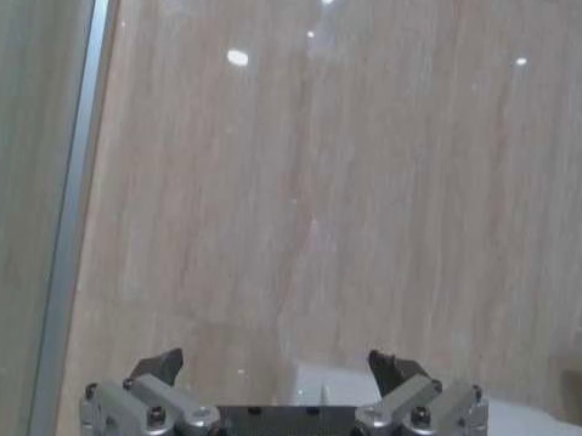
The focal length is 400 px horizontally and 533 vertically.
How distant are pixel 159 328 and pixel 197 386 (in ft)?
0.321

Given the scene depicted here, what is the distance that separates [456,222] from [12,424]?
2.627ft

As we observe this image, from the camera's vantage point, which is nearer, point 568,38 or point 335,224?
point 335,224

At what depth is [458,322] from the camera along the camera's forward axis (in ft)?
2.510

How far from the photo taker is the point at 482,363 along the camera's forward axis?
2.513 ft

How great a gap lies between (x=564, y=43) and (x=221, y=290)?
796mm

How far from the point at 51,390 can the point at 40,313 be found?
0.298ft

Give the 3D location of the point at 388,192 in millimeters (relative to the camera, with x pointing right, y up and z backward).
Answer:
(180, 35, -761)

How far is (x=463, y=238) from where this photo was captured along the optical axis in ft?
2.570

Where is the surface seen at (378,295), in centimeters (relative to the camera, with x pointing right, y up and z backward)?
(15.8, -10.9, -73.7)

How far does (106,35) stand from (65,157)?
0.180m

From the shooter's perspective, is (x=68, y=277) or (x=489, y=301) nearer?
(x=68, y=277)

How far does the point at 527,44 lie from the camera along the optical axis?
0.850 metres

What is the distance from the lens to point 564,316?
0.811 meters

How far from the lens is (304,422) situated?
0.404 feet

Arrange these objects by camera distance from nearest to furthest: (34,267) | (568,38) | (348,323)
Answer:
1. (34,267)
2. (348,323)
3. (568,38)

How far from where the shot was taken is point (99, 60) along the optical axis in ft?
2.158

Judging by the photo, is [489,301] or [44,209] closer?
[44,209]

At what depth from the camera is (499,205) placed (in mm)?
809

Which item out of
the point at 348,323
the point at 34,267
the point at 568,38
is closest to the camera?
the point at 34,267

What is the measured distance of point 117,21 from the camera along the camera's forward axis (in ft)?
2.289

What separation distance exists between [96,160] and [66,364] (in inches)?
10.28

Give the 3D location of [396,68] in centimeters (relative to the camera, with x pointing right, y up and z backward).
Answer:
(20.1, 21.6, -79.0)
